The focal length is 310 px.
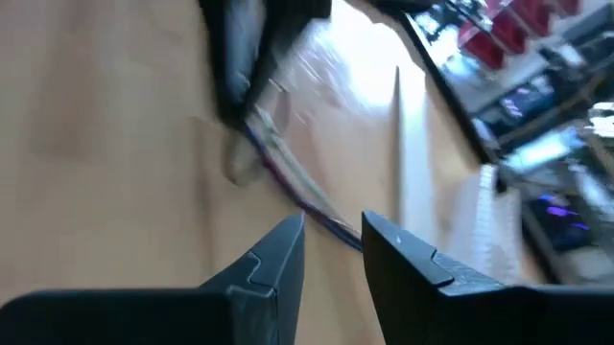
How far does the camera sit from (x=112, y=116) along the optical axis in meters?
0.194

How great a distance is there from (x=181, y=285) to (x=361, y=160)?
216 mm

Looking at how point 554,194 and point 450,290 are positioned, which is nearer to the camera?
point 450,290

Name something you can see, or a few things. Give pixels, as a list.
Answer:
- cables [288,187]

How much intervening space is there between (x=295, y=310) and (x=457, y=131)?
0.548m

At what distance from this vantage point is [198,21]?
287 millimetres

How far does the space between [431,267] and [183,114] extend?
208 mm

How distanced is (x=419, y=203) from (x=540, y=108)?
3.570 meters

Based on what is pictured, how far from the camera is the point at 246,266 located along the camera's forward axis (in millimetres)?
65

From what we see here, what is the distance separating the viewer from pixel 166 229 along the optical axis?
0.585ft

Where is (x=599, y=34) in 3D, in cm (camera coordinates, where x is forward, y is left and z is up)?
(276.6, -260.5, 125.1)

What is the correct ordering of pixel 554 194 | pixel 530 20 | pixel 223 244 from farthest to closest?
1. pixel 530 20
2. pixel 554 194
3. pixel 223 244

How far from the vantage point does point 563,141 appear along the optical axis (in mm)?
2939

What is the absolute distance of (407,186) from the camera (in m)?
0.344

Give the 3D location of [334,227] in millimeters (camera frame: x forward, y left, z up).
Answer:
(258, -21, -45)

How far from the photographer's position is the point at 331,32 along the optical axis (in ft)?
1.465

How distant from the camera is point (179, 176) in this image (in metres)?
0.200

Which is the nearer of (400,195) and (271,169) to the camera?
(271,169)
